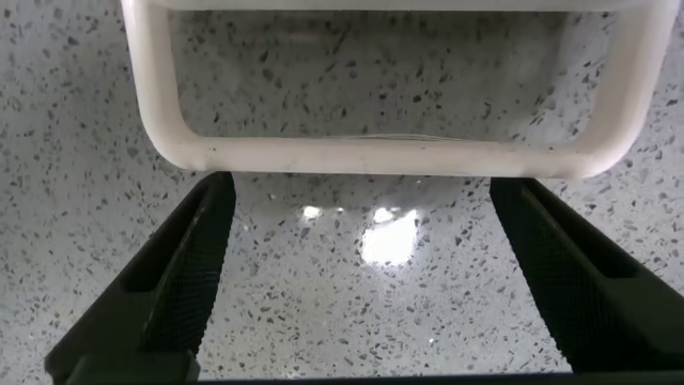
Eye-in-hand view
(1) distance from camera to the white handle at (374, 158)?
Solution: 10.6 cm.
(2) Give me the depth of the surface at (562, 320).
Solution: 8.3 cm.
(3) distance from the surface at (48, 350) to the white handle at (374, 158)?
Solution: 20.8 cm.
(4) How far away from the viewer does the surface at (48, 350) sit?
Solution: 18.5 cm.
(5) How much is the distance from the surface at (562, 320) to the surface at (420, 167)?
Solution: 5.4 cm.
(6) Could you estimate how far the surface at (649, 279) is from the camera?
Solution: 7.0 cm.
(7) The surface at (562, 171) and the surface at (602, 352): which is further from the camera?
Solution: The surface at (562, 171).
